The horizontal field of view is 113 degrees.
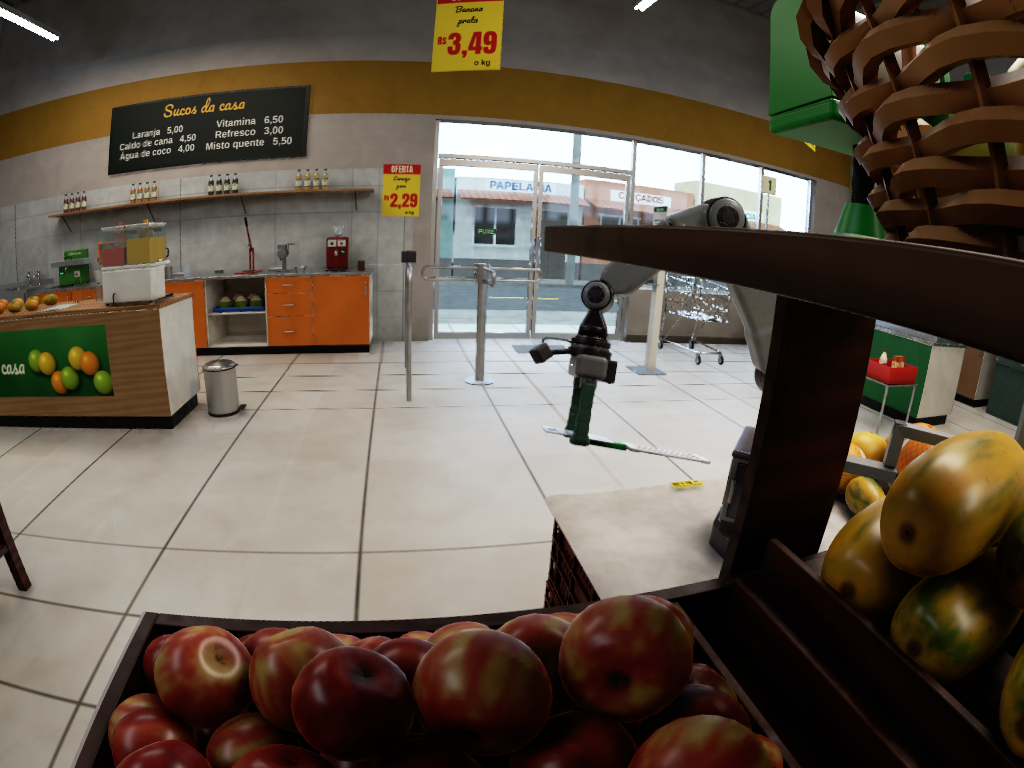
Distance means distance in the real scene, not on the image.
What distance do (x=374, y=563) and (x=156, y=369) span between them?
7.155ft

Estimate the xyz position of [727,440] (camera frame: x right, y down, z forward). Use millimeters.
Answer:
(1497, 393, 3374)

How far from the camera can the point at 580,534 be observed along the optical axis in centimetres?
98.2

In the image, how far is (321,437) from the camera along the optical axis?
3.11m

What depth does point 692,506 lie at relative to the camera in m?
1.09

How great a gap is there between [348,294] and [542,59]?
356.9cm

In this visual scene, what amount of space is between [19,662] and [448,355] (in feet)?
15.30

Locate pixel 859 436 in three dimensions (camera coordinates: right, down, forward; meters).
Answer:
(0.954, 0.144, 1.197)

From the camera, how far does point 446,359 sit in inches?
204.75

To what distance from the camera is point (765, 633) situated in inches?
18.74

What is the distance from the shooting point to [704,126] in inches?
232.98

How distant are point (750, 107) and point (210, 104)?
6.92m

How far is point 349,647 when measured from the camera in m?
0.27

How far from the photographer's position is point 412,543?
209.0cm

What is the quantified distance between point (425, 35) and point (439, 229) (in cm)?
235.5

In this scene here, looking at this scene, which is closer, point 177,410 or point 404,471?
point 404,471

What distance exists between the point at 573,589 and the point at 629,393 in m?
3.45

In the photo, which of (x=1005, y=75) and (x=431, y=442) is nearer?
(x=1005, y=75)

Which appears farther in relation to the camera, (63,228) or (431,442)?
(63,228)

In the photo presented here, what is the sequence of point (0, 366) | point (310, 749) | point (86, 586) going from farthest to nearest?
point (0, 366) → point (86, 586) → point (310, 749)

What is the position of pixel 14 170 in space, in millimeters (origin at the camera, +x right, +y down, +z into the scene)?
(-6470, -2777, 4083)

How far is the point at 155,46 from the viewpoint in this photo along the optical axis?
420.4 centimetres

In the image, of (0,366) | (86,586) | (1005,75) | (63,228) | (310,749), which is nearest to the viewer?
(1005,75)
